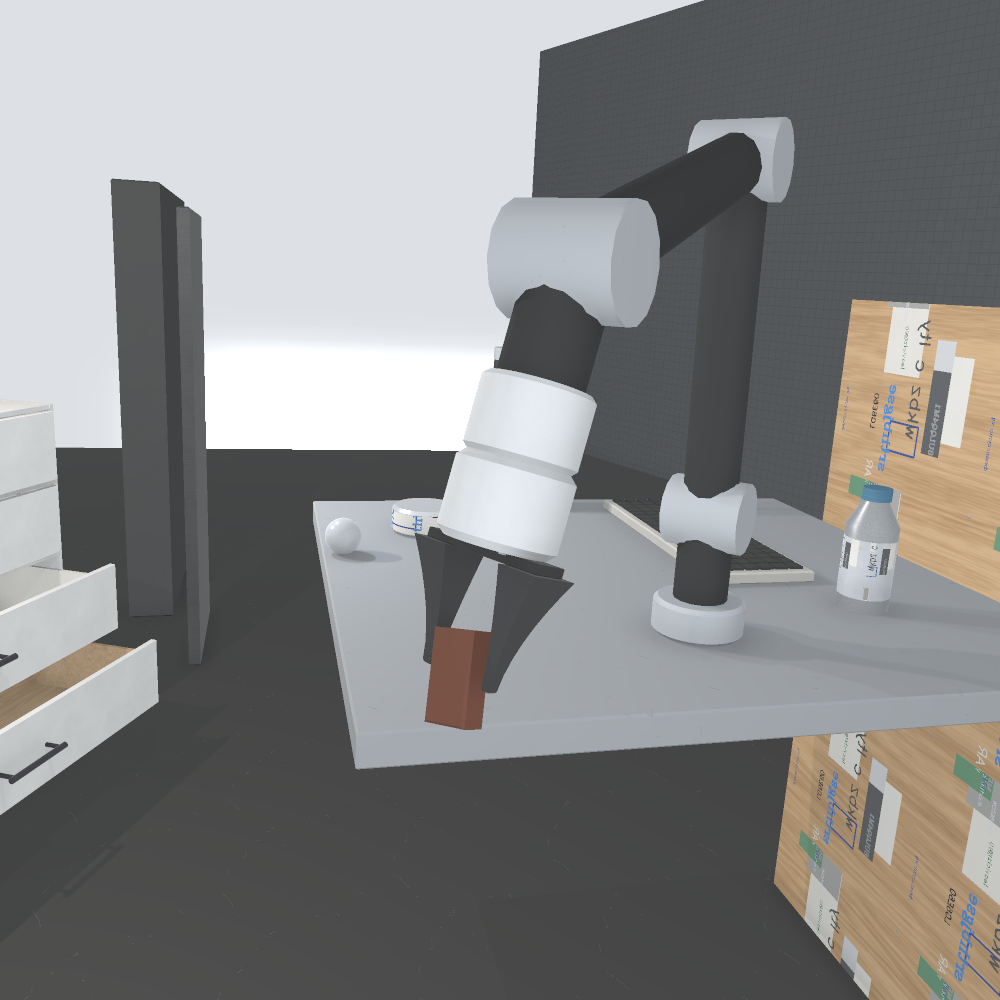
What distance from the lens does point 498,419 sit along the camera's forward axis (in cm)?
48.8

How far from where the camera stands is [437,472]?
5167 millimetres

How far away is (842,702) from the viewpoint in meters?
0.77

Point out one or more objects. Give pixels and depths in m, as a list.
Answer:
- can (415, 516): 1.173 m
- ball (343, 535): 1.078 m

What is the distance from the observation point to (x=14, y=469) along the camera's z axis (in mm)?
1775

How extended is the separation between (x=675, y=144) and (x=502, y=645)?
505.3 centimetres

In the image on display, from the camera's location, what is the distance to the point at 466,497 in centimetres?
49.0

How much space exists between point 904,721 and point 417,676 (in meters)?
0.41

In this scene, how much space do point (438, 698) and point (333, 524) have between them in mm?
598

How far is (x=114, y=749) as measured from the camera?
2.07 m

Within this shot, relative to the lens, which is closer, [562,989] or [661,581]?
[661,581]

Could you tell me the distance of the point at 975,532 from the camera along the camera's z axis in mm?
1227

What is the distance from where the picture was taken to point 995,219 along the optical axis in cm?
358.5

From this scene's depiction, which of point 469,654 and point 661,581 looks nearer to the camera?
point 469,654

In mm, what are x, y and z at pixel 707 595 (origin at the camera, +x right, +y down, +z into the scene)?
(195, 90, 879)

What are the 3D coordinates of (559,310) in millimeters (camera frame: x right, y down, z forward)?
(31, -99, 490)

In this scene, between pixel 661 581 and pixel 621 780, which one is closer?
pixel 661 581

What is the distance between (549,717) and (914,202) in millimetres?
3836
